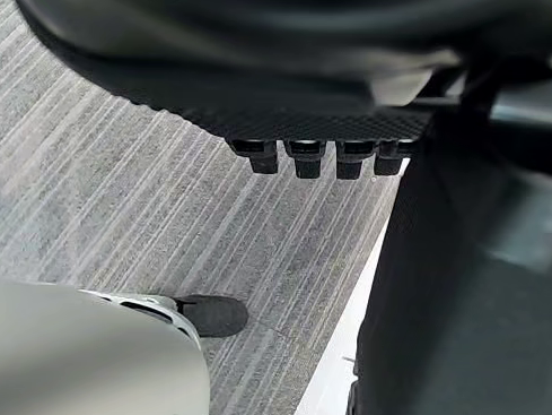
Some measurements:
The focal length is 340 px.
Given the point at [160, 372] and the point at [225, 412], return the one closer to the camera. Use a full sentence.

Of the point at [160, 372] and the point at [225, 412], the camera is closer to the point at [160, 372].

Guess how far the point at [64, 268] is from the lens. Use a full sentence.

Measured from the camera, the point at [64, 268] is 59.5 cm away.

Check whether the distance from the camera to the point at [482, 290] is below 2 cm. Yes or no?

no

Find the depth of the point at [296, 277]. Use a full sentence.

The estimated depth of the point at [296, 277] from the camera is 63.5 cm.

